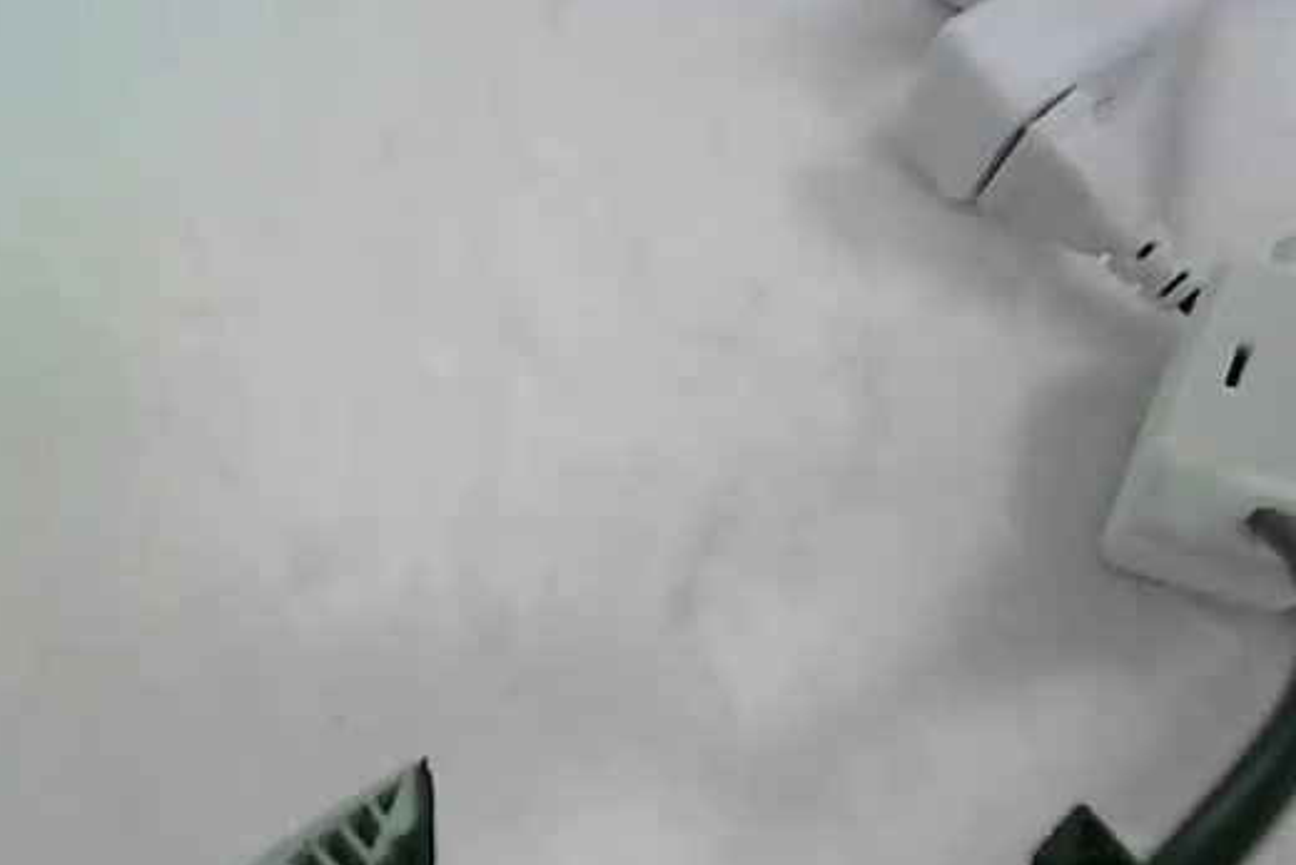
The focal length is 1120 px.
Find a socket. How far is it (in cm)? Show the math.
Pixel: (1210, 457)
Endpoints: (1197, 295), (1197, 592)
Size in the image = 592 − 295 = 297 px
Physical size ≈ 4.6 cm
Depth = focal length × physical size ÷ size in the image = 1120 × 4.6 ÷ 297 = 17.3 cm
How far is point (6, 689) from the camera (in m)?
0.20
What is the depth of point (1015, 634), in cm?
18.4
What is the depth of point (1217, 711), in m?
0.18
